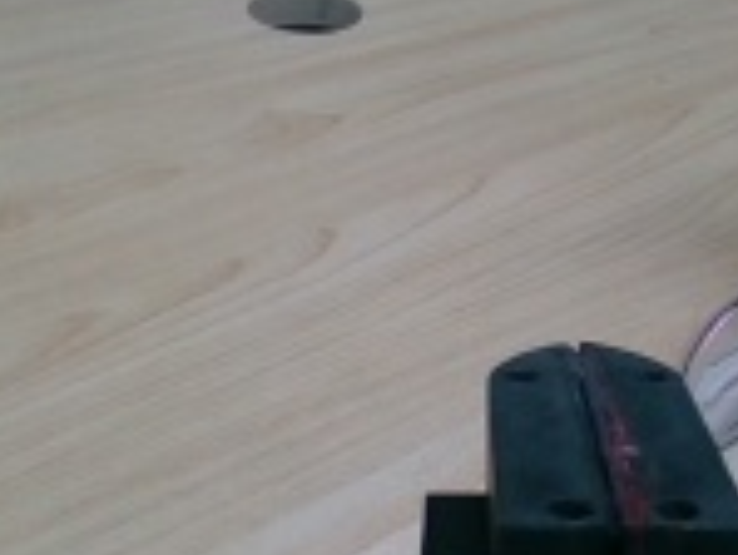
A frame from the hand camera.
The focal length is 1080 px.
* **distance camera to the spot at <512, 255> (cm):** 34.3
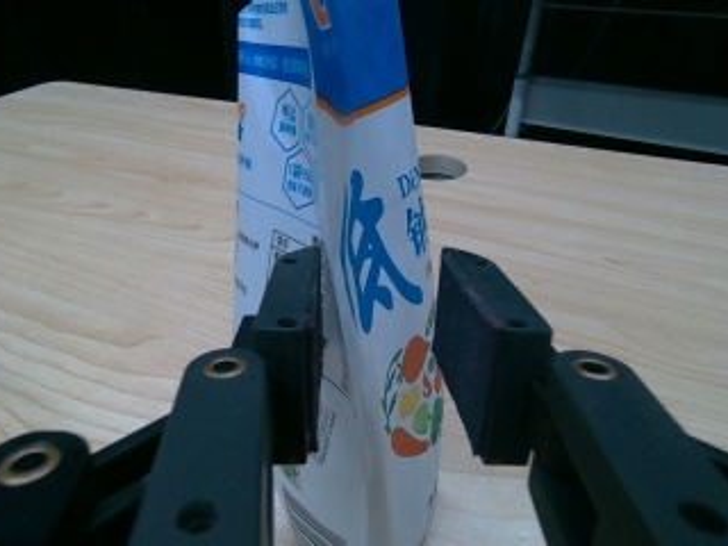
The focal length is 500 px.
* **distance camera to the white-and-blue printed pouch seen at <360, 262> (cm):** 9.6
